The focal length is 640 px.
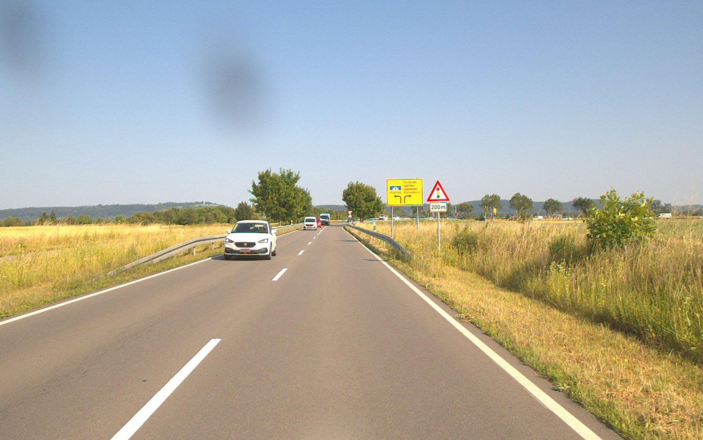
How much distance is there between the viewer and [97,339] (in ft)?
26.8

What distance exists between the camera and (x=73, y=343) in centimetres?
793

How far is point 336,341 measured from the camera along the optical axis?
8.28 meters

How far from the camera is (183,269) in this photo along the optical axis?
63.4 ft

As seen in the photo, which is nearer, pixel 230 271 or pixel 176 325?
pixel 176 325

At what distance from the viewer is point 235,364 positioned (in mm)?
6728

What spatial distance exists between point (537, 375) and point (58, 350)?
18.0ft

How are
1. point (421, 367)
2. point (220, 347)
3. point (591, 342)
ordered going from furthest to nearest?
point (591, 342), point (220, 347), point (421, 367)

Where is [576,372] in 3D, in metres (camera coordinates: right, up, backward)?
(2.20, -1.42, -6.27)

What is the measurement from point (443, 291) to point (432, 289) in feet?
2.46

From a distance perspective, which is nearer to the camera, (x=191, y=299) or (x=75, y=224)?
(x=191, y=299)

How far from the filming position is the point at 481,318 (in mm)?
9778

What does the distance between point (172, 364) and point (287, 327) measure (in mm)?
2526

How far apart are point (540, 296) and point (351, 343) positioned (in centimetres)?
665

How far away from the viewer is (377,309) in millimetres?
11085

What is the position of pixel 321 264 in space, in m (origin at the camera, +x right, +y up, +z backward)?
(-1.04, -1.45, -21.99)

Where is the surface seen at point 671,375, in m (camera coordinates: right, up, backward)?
(3.23, -1.49, -6.47)

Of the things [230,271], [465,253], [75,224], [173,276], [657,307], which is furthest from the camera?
[75,224]

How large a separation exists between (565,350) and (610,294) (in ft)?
10.9

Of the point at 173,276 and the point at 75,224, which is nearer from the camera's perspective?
the point at 173,276

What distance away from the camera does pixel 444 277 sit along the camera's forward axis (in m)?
16.6

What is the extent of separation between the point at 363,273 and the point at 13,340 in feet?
37.2

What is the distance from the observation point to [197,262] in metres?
22.8
